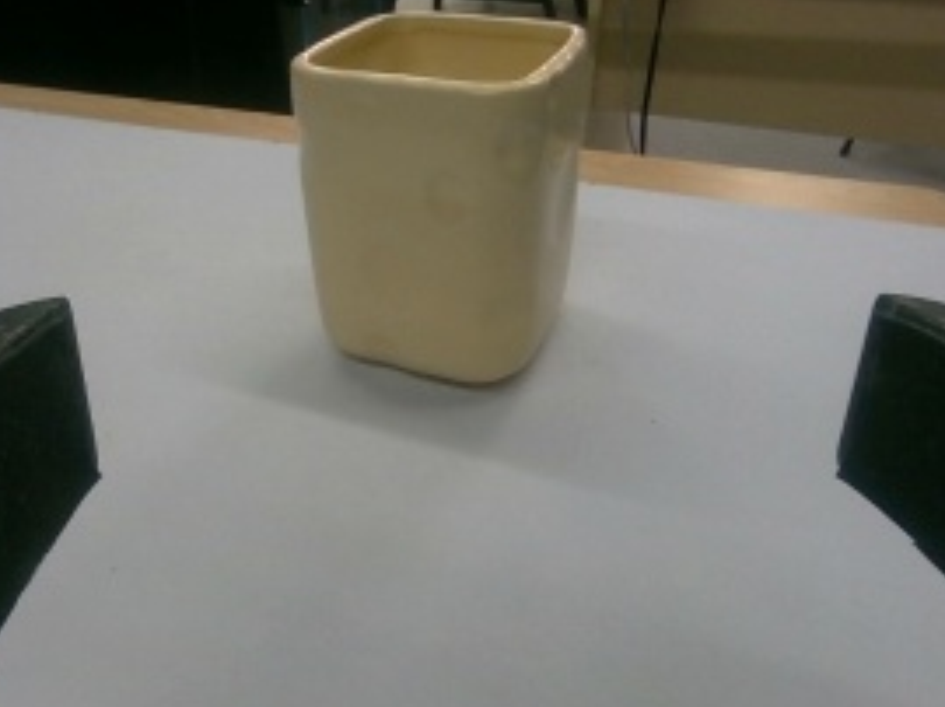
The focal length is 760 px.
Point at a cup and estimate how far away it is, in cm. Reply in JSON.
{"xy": [442, 187], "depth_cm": 22.9}
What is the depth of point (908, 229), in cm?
36.4
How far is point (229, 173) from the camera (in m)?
0.450
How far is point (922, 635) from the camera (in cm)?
18.7
